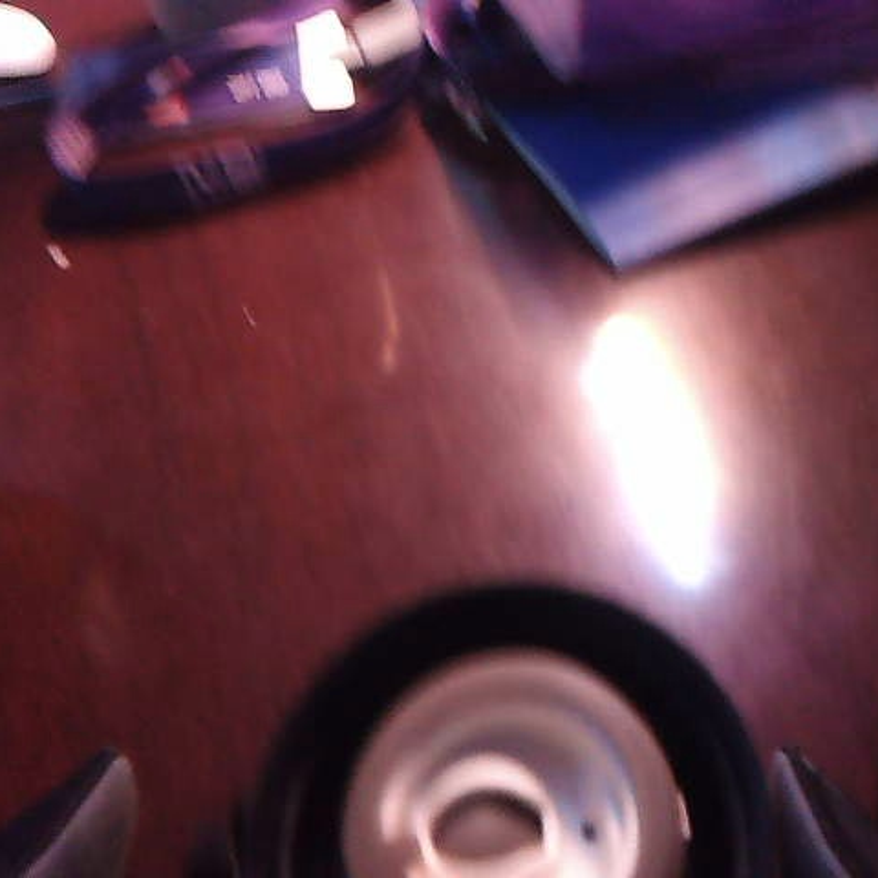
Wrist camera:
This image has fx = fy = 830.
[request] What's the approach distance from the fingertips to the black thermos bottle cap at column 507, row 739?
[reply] Something like 0.8 centimetres.
